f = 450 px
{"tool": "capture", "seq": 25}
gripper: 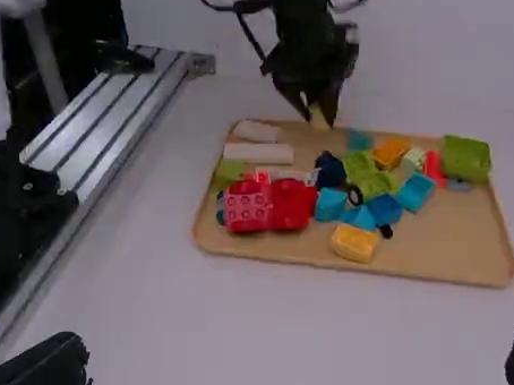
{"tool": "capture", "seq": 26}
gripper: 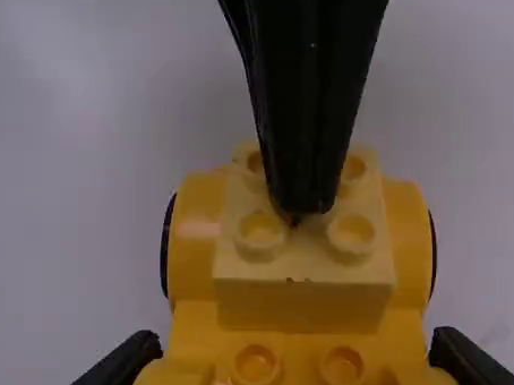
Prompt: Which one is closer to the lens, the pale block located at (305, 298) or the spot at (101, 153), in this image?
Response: the pale block located at (305, 298)

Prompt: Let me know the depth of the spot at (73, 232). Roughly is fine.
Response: around 13 centimetres

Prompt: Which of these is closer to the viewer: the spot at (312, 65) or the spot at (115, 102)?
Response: the spot at (312, 65)

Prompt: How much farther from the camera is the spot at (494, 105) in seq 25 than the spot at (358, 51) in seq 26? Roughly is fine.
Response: 67 centimetres

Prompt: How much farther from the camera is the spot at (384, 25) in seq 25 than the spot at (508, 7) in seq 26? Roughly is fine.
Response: 47 centimetres

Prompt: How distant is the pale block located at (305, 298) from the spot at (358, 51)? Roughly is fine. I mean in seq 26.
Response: around 4 centimetres

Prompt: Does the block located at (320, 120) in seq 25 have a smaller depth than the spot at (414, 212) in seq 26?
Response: no

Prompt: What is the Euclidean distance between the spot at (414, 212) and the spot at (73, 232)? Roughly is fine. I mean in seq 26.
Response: around 10 centimetres

